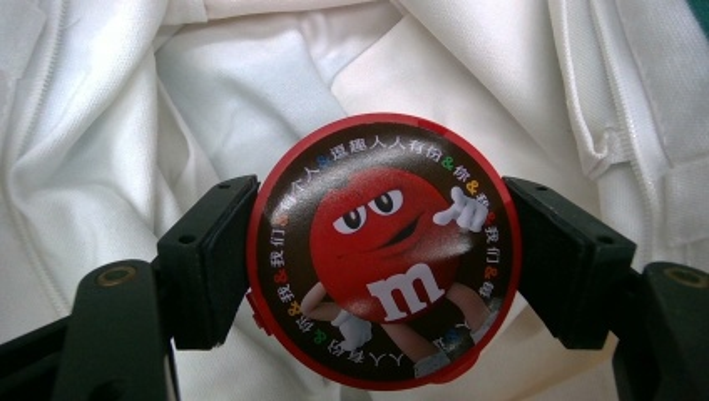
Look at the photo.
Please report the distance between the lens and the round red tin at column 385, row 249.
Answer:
Approximately 81 millimeters
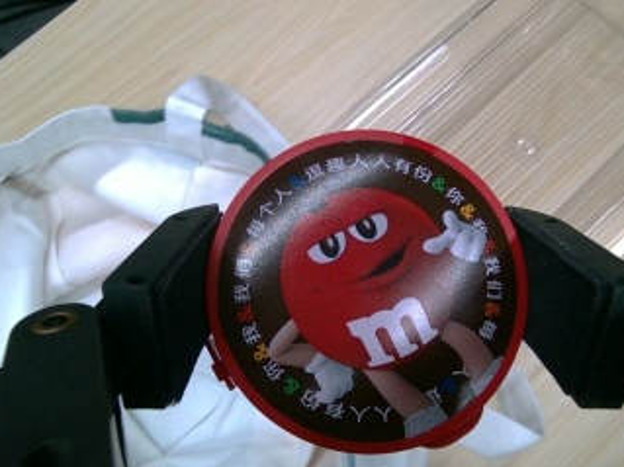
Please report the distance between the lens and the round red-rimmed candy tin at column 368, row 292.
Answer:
Approximately 81 millimeters
